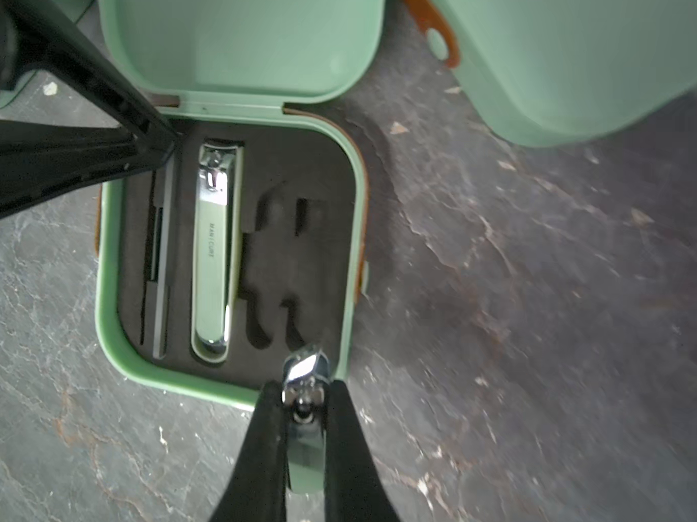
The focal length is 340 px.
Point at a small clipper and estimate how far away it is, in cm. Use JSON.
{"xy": [221, 156], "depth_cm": 13.8}
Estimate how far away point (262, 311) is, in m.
0.142
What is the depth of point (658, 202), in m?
0.122
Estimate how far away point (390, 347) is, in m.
0.141
